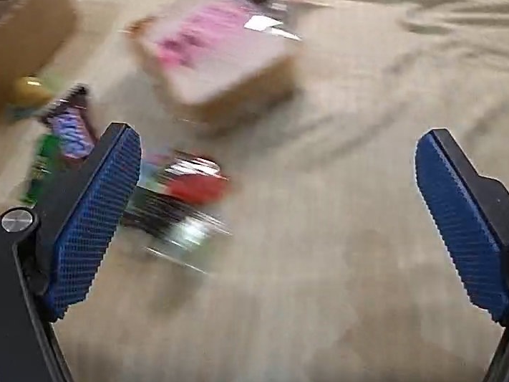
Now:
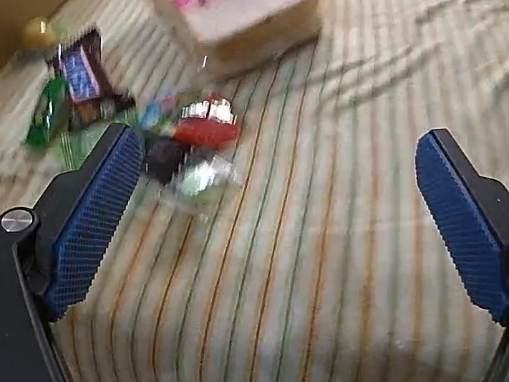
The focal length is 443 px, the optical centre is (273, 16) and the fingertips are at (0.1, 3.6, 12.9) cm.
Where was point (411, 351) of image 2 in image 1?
[402, 376]
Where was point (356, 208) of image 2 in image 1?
[337, 254]
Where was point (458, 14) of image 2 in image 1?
[430, 62]
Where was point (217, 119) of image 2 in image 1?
[202, 176]
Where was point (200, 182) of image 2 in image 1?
[187, 236]
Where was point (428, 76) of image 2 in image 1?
[402, 127]
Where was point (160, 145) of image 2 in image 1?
[149, 201]
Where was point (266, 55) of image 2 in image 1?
[247, 113]
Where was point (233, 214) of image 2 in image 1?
[220, 262]
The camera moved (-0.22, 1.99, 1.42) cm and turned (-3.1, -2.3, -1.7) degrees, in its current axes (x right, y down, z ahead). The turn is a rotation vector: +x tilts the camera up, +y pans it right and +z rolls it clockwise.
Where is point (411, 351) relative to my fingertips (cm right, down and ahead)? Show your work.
Match in image 1: (402, 376)
Lens distortion: too large to triangulate
Depth by eye: about 11.3 cm
Right of the camera: about 4.7 cm
Down from the camera: about 11.4 cm
From the fingertips = (right, down, depth) - fingertips = (4.7, 11.4, 11.3) - (0.1, 3.6, 12.9) = (4.6, 7.8, -1.6) cm
Between the fingers? no
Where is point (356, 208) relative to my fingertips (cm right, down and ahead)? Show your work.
Match in image 1: (337, 254)
Lens distortion: too large to triangulate
Depth by eye: about 16.5 cm
Right of the camera: about 3.4 cm
Down from the camera: about 7.8 cm
From the fingertips = (right, down, depth) - fingertips = (3.4, 7.8, 16.5) - (0.1, 3.6, 12.9) = (3.3, 4.2, 3.6) cm
Between the fingers? no
